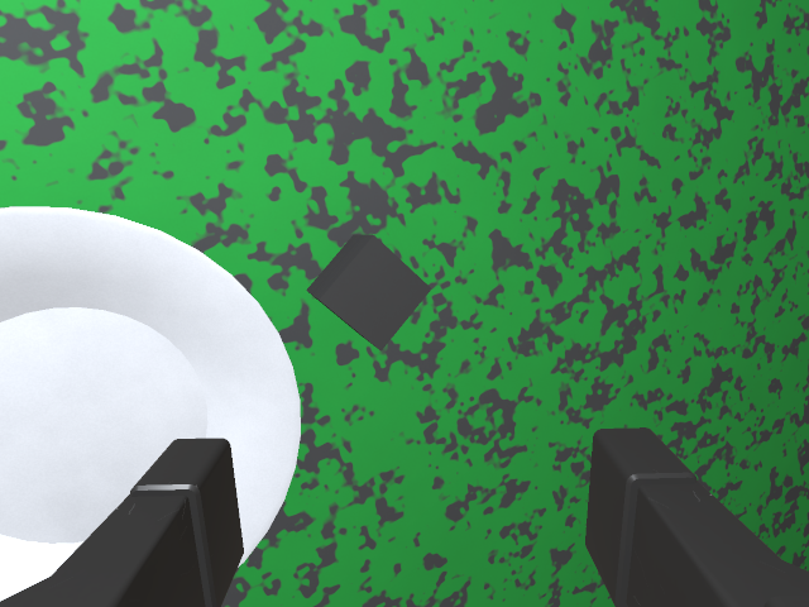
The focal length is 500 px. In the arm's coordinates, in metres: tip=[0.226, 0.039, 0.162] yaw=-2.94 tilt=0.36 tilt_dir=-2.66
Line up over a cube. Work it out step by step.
Cube: at (369, 288)
Spot straight below the gripper: (297, 333)
Offset right in the picture ≈ 0.026 m
Offset up in the picture ≈ 0.022 m
Picture right, in the arm's axes = (cos(yaw), sin(yaw)) = (cos(-2.94), sin(-2.94)) = (-0.980, -0.200)
Picture up, in the arm's axes = (-sin(yaw), cos(yaw)) = (0.200, -0.980)
Move = offset right × picture right + offset up × picture up = 0.026 × (-0.980, -0.200) + 0.022 × (0.200, -0.980) = (-0.021, -0.027) m
New position = tip + move = (0.226, 0.039) + (-0.021, -0.027) = (0.205, 0.012) m
Length of the move = √((-0.021)² + (-0.027)²) = 0.034 m
Already lined up (within 0.02 m)? 0.034 ≥ 0.02, so no
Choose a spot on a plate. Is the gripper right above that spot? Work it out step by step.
Plate: at (125, 380)
Spot straight below the gripper: (297, 333)
Offset right in the picture ≈ -0.070 m
Offset up in the picture ≈ -0.011 m
Picture right, in the arm's axes = (cos(yaw), sin(yaw)) = (cos(-2.94), sin(-2.94)) = (-0.980, -0.200)
Picture up, in the arm's axes = (-sin(yaw), cos(yaw)) = (0.200, -0.980)
Move = offset right × picture right + offset up × picture up = -0.070 × (-0.980, -0.200) + (-0.011) × (0.200, -0.980) = (0.066, 0.025) m
New position = tip + move = (0.226, 0.039) + (0.066, 0.025) = (0.292, 0.064) m
Length of the move = √(0.066² + 0.025²) = 0.071 m
Lined up (within 0.02 m)? 0.071 ≥ 0.02, so no
